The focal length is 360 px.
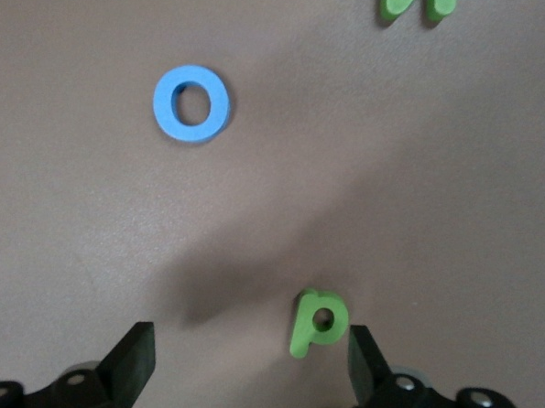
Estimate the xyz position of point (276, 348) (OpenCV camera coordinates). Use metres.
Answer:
(0.002, 0.072, 0.175)

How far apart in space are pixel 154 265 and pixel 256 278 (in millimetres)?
49

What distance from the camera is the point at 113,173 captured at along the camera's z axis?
16.5 centimetres

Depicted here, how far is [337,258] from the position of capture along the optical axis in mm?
170

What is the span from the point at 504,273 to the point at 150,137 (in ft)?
0.594

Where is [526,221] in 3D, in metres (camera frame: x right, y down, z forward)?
(0.122, 0.009, 0.168)

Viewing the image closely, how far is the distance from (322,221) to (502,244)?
88 millimetres

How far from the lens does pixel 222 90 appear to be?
15.1cm

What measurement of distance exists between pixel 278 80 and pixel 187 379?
0.152 metres

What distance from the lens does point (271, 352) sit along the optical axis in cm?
17.5

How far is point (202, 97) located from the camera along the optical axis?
15.9 centimetres

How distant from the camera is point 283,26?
15.7cm

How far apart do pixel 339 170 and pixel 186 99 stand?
7.6 cm

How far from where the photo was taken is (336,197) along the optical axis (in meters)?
0.166

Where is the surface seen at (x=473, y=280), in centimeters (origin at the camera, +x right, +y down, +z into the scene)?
(9.8, 3.7, 17.1)

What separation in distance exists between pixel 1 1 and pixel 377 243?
0.200m

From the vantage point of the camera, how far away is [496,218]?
16.8 cm

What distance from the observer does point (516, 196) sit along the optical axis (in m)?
0.167
